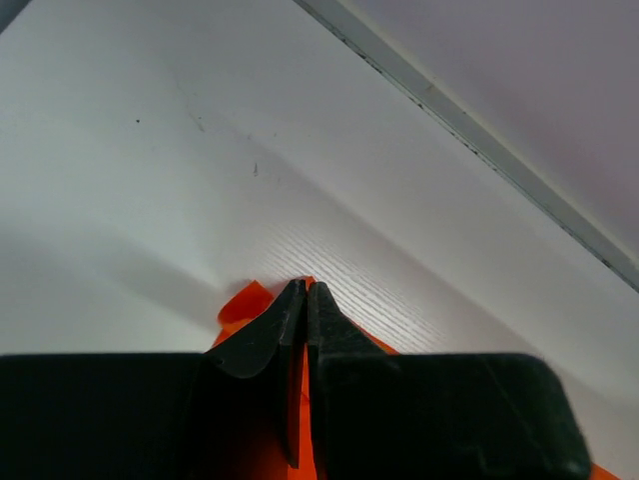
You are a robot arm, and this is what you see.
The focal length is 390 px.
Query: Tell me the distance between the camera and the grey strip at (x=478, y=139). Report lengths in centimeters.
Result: 38.6 centimeters
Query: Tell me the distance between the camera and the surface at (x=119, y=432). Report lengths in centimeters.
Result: 3.0 centimeters
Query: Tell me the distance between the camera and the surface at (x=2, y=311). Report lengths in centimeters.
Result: 24.5 centimeters
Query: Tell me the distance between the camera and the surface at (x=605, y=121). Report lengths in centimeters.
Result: 31.4 centimeters
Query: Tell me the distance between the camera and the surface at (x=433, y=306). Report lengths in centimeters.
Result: 34.5 centimeters
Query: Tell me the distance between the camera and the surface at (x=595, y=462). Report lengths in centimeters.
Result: 39.7 centimeters
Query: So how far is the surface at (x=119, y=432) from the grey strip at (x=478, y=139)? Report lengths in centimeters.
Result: 41.3 centimeters
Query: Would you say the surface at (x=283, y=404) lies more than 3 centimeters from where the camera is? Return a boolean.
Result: true
